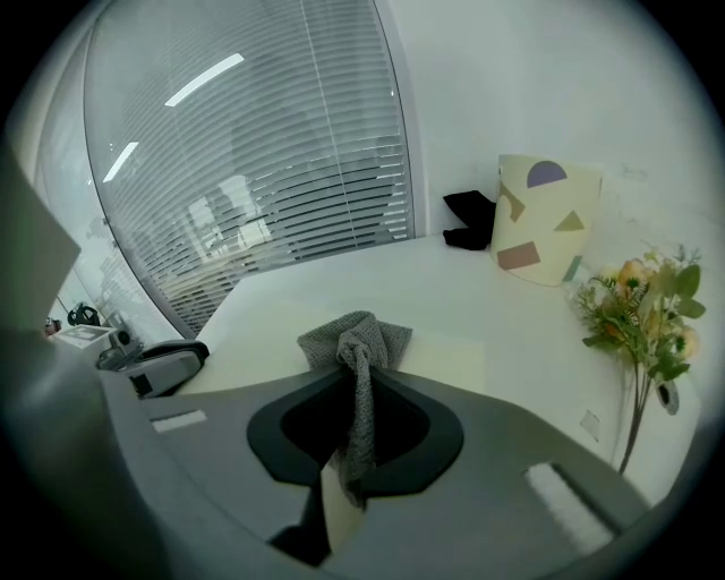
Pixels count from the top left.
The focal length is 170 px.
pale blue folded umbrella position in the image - not in frame
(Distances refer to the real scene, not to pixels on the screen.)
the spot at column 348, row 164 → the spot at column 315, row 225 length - 16.9 centimetres
